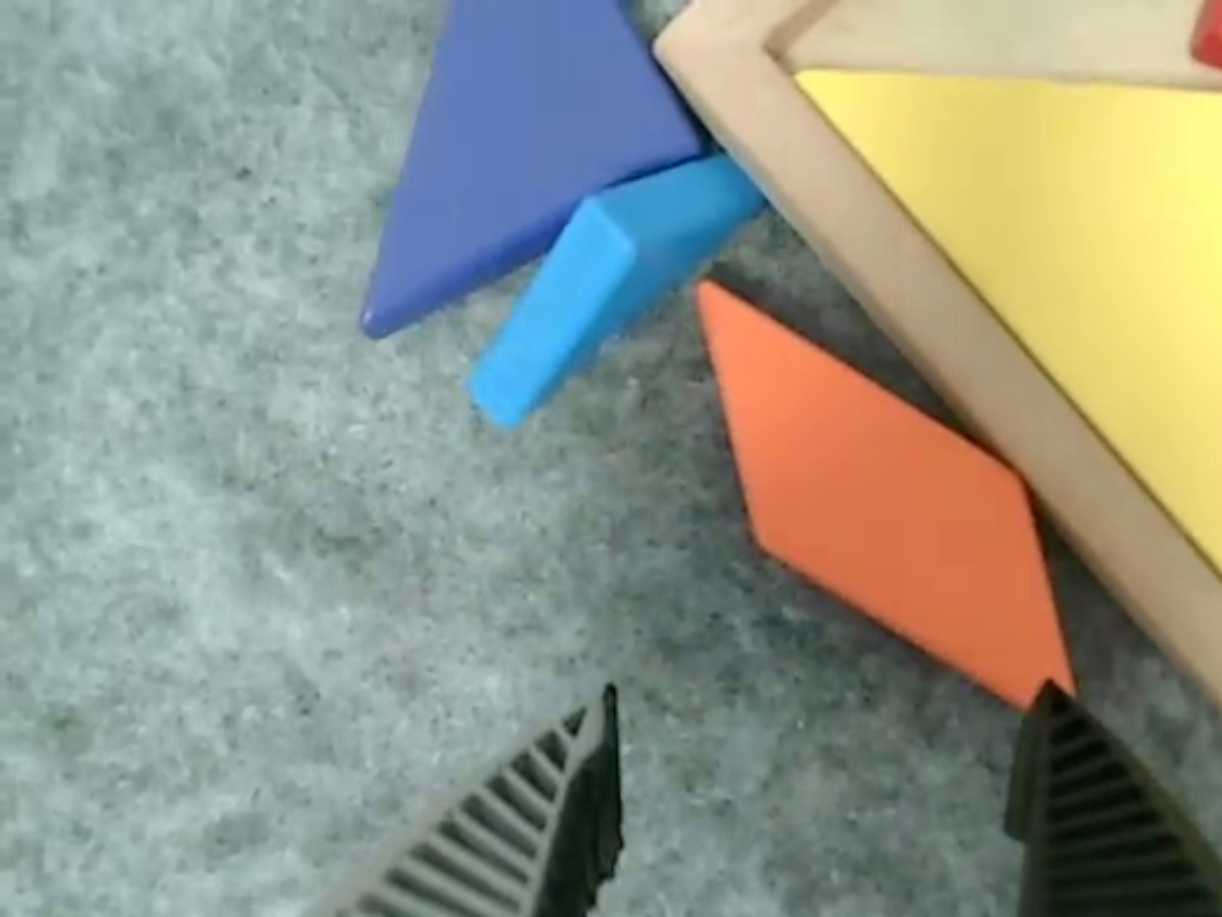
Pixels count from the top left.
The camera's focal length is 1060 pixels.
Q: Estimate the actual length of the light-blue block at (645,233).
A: 45 millimeters
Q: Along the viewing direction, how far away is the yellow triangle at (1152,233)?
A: 132 millimeters
